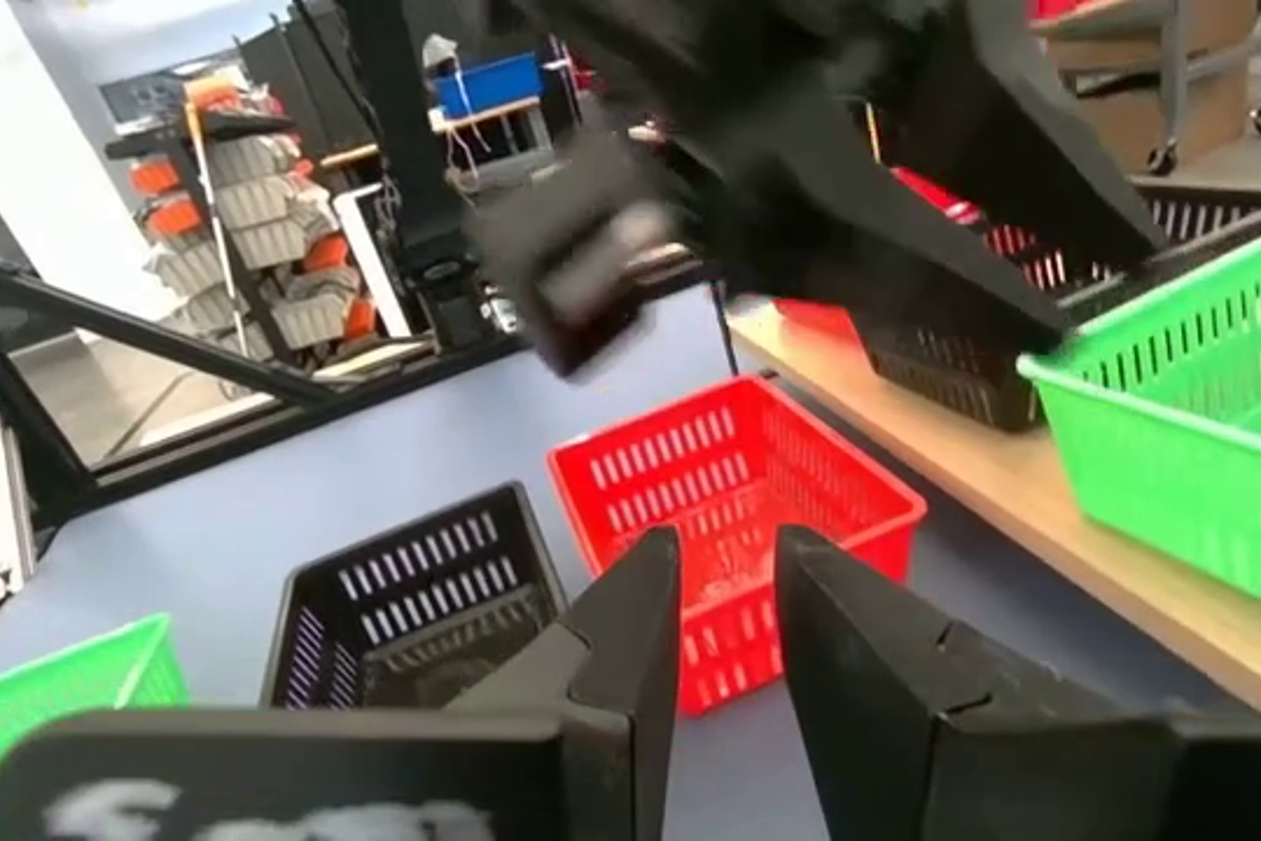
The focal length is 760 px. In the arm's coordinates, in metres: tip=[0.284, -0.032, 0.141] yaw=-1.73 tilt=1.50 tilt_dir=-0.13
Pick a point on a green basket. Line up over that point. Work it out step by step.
Green basket: at (1220, 388)
Going straight down, the gripper lands: below the picture
Gap right in the picture ≈ 0.159 m
Gap up in the picture ≈ 0.138 m
Picture right, in the arm's axes = (cos(yaw), sin(yaw)) = (cos(-1.73), sin(-1.73)) = (-0.159, -0.987)
Picture up, in the arm's axes = (-sin(yaw), cos(yaw)) = (0.987, -0.159)
Move = gap right * picture right + gap up * picture up = 0.159 * (-0.159, -0.987) + 0.138 * (0.987, -0.159) = (0.111, -0.179) m
Goal = tip + move = (0.284, -0.032) + (0.111, -0.179) = (0.395, -0.211) m
Length of the move = sqrt(0.111^2 + (-0.179)^2) = 0.211 m
Lined up already (within 0.02 m)? 0.211 >= 0.02, so no
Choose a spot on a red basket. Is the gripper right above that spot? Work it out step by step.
Red basket: at (727, 466)
Going straight down, the gripper lands: below the picture
Gap right in the picture ≈ -0.008 m
Gap up in the picture ≈ 0.242 m
Picture right, in the arm's axes = (cos(yaw), sin(yaw)) = (cos(-1.73), sin(-1.73)) = (-0.159, -0.987)
Picture up, in the arm's axes = (-sin(yaw), cos(yaw)) = (0.987, -0.159)
Move = gap right * picture right + gap up * picture up = -0.008 * (-0.159, -0.987) + 0.242 * (0.987, -0.159) = (0.240, -0.031) m
Goal = tip + move = (0.284, -0.032) + (0.240, -0.031) = (0.524, -0.063) m
Length of the move = sqrt(0.240^2 + (-0.031)^2) = 0.242 m
Lined up (within 0.02 m)? 0.242 >= 0.02, so no
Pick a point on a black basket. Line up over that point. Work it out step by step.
Black basket: at (426, 603)
Going straight down, the gripper lands: below the picture
Gap right in the picture ≈ -0.155 m
Gap up in the picture ≈ 0.185 m
Picture right, in the arm's axes = (cos(yaw), sin(yaw)) = (cos(-1.73), sin(-1.73)) = (-0.159, -0.987)
Picture up, in the arm's axes = (-sin(yaw), cos(yaw)) = (0.987, -0.159)
Move = gap right * picture right + gap up * picture up = -0.155 * (-0.159, -0.987) + 0.185 * (0.987, -0.159) = (0.207, 0.124) m
Goal = tip + move = (0.284, -0.032) + (0.207, 0.124) = (0.491, 0.092) m
Length of the move = sqrt(0.207^2 + 0.124^2) = 0.241 m
Lined up already (within 0.02 m)? 0.241 >= 0.02, so no
